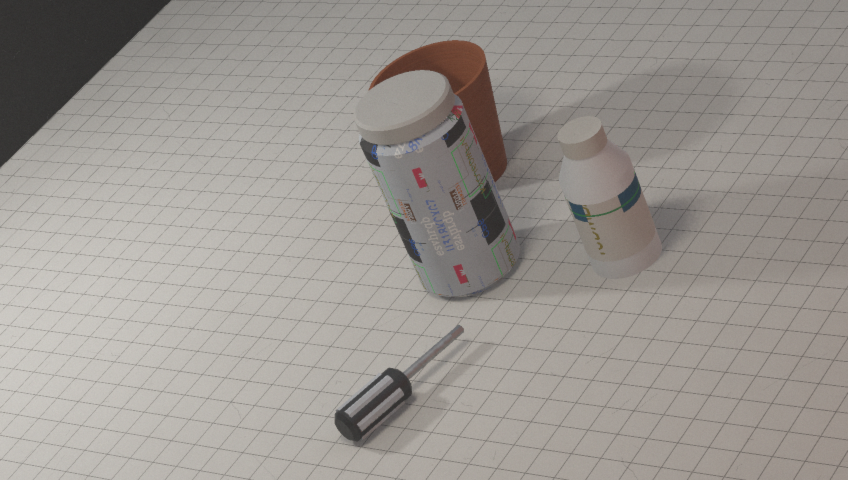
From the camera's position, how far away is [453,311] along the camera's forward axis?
1.657 metres

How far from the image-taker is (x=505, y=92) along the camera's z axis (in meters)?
1.868

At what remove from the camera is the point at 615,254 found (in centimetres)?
160.9

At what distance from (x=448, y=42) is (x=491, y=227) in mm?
191

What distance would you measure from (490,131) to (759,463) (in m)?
0.413

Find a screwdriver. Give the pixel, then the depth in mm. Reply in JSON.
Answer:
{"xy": [383, 395], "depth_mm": 1573}

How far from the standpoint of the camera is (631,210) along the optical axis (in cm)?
159.6

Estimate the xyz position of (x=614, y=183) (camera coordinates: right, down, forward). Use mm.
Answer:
(123, -37, 1581)

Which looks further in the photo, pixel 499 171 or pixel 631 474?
pixel 499 171

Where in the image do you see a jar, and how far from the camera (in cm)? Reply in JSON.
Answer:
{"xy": [436, 183], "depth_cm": 160.8}

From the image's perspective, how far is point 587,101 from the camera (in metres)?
1.816

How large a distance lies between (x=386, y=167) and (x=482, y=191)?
0.070m

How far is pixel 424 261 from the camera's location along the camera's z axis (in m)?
1.651

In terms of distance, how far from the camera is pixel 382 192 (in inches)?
64.41

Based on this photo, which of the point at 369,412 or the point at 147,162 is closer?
the point at 369,412

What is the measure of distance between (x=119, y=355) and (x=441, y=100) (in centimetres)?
33.3

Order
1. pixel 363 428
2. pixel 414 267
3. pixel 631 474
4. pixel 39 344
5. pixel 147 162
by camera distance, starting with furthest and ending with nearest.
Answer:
pixel 147 162
pixel 39 344
pixel 414 267
pixel 363 428
pixel 631 474

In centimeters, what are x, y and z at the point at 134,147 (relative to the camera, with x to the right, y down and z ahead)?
(-23.8, -7.6, 200.6)

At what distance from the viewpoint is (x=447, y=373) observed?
1602 mm
